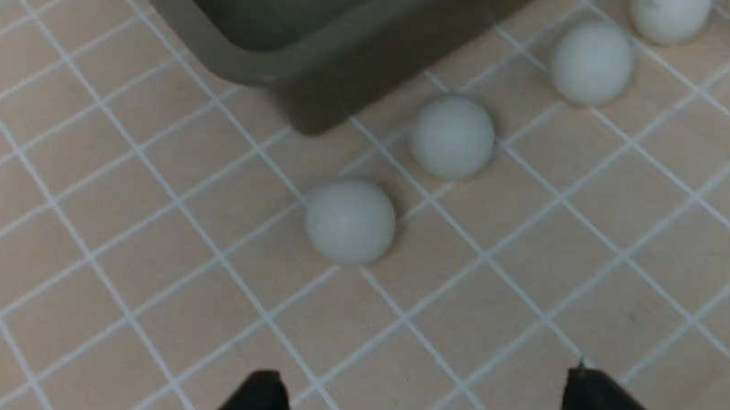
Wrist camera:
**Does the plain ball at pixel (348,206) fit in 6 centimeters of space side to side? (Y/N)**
Y

